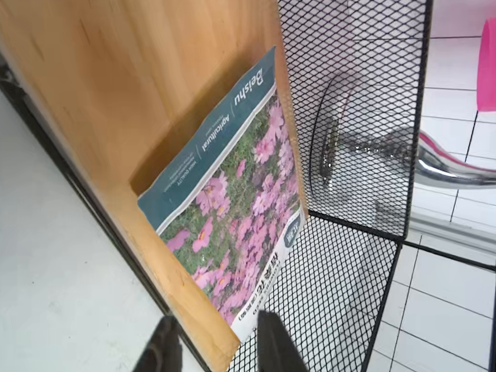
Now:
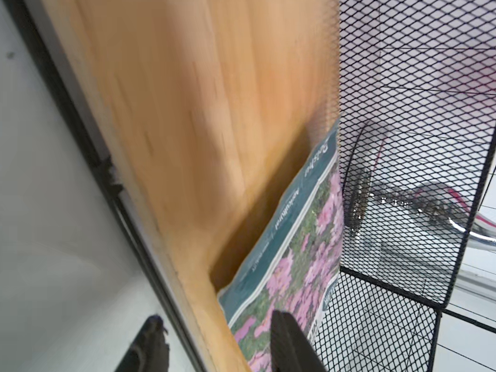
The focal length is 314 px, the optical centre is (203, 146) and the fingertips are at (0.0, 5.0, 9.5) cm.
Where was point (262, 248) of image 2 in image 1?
[187, 165]
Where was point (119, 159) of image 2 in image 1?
[11, 62]
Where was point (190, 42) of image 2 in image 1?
out of view
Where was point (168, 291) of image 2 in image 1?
[92, 194]
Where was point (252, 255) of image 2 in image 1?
[173, 167]
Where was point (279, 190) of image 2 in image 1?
[205, 114]
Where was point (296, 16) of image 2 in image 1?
out of view
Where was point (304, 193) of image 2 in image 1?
[236, 121]
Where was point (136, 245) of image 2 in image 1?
[51, 150]
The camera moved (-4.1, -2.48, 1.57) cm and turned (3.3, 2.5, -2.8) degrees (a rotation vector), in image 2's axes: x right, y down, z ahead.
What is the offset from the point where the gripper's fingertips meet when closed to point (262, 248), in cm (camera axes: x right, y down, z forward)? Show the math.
Match in image 1: (187, 165)
Lens distortion: small
Corrected for the turn = (187, 165) rotated by (-3.3, -2.5, 2.8) degrees = (172, 182)
Disparity in x = 172 - 262 = -90 px
Pixels from centre = 172 - 203 = -31 px
Depth = (focal length * move right - pixels from centre * move ahead) / disparity = (314 * (-4.1) - (-31) * 1.57) / (-90) = (-1287.4 - (-48.67)) / (-90) = -1238.73 / (-90) = 13.8 cm
Right of the camera: about 2.6 cm
Down from the camera: about 4.2 cm
From the fingertips = (right, down, depth) - fingertips = (2.6, 4.2, 13.8) - (0.0, 5.0, 9.5) = (2.6, -0.8, 4.3) cm
Is that point where the fingertips would close? no
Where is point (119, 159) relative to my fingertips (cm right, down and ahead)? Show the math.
Match in image 1: (11, 62)
Lens distortion: small
Corrected for the turn = (11, 62) rotated by (-3.3, -2.5, 2.8) degrees = (-1, 69)
Disparity in x = -1 - 119 = -120 px
Pixels from centre = -1 - 203 = -204 px
Depth = (focal length * move right - pixels from centre * move ahead) / disparity = (314 * (-4.1) - (-204) * 1.57) / (-120) = (-1287.4 - (-320.28)) / (-120) = -967.12 / (-120) = 8.1 cm
Right of the camera = (x - centre x) * depth / focal length = (119 - 203) * 8.1 / 314 = -2.2 cm
Down from the camera = (y - centre y) * depth / focal length = (159 - 146) * 8.1 / 314 = 0.3 cm
From the fingertips = (right, down, depth) - fingertips = (-2.2, 0.3, 8.1) - (0.0, 5.0, 9.5) = (-2.2, -4.7, -1.4) cm
Is that point where the fingertips would close? no
